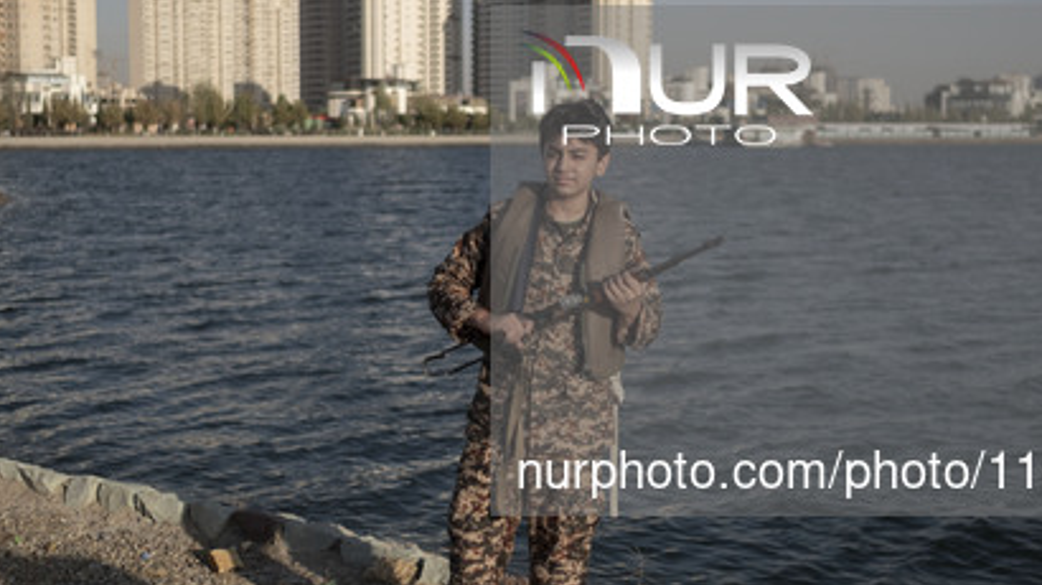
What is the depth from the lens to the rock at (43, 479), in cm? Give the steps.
Edges: (17, 466), (69, 482)
Physical size parallel to the image plane ≈ 37.4 cm
Size in the image = √((69 − 17)² + (482 − 466)²) = 54 px
Focal length ≈ 1180 px
Depth = focal length × physical size ÷ size in the image = 1180 × 37.4 ÷ 54 = 817.3 cm
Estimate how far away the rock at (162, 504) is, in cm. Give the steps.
Edges: (133, 499), (184, 513)
Physical size parallel to the image plane ≈ 34.1 cm
Size in the image = √((184 − 133)² + (513 − 499)²) = 53 px
Depth = focal length × physical size ÷ size in the image = 1180 × 34.1 ÷ 53 = 759.2 cm
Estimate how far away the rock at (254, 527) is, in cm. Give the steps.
Edges: (230, 519), (277, 533)
Physical size parallel to the image plane ≈ 30.4 cm
Size in the image = √((277 − 230)² + (533 − 519)²) = 49 px
Depth = focal length × physical size ÷ size in the image = 1180 × 30.4 ÷ 49 = 732.1 cm
